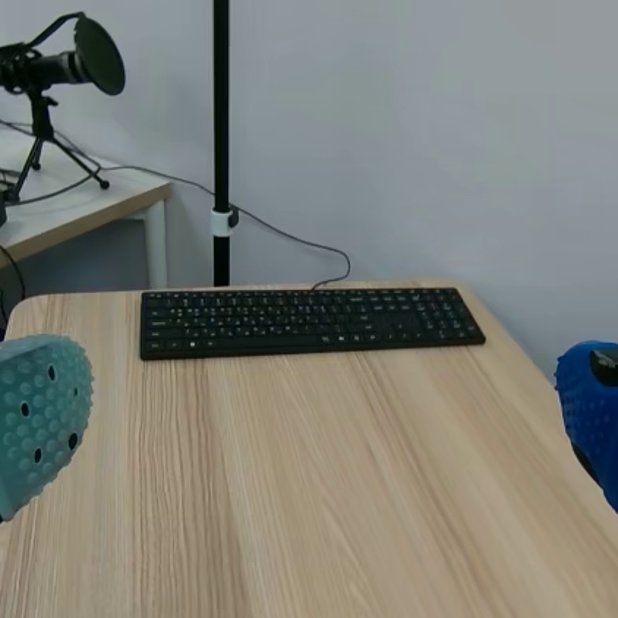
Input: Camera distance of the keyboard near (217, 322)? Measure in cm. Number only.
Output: 66.4
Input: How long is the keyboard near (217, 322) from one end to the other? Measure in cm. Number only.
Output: 40.7
